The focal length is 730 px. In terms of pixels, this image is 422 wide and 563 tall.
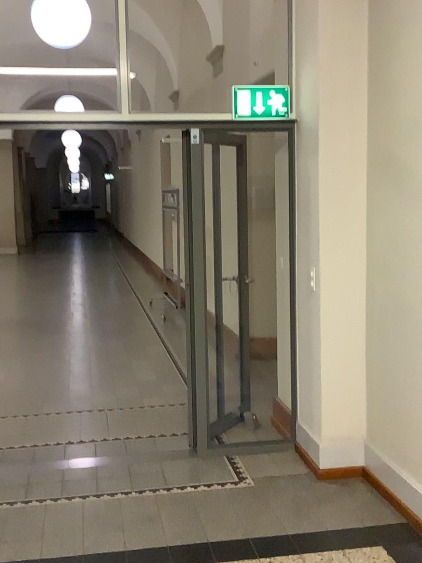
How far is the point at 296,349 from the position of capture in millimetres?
4471

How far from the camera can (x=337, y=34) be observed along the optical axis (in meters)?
4.06

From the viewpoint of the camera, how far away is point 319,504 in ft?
13.1

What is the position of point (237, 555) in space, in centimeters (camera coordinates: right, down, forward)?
(13, 128, 347)

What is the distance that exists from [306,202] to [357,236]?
0.37m

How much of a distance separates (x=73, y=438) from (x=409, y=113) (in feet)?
9.96

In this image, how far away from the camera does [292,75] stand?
435cm

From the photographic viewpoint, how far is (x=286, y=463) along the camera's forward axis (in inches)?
181

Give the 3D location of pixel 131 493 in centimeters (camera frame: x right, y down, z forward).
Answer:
(-45, 120, 417)

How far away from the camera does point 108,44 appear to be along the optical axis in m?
4.41

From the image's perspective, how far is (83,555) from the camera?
137 inches

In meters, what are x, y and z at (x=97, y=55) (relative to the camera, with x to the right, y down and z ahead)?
(-0.71, -1.41, 4.44)

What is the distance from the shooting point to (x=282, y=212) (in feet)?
15.2

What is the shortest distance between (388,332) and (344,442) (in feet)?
2.54

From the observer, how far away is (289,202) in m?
4.53
